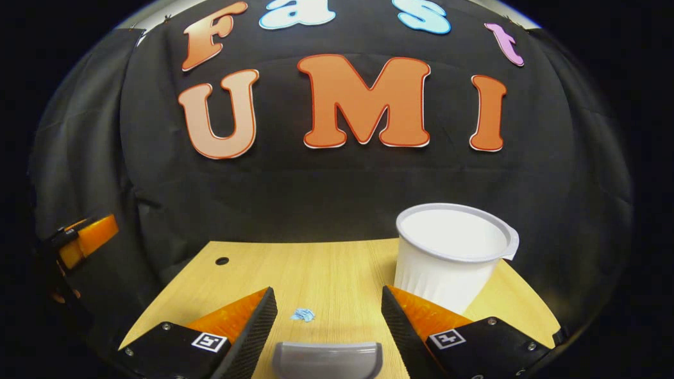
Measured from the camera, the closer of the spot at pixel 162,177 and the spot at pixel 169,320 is the spot at pixel 169,320.
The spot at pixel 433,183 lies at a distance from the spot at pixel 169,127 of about 0.84 m.
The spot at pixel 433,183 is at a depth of 0.56 m.
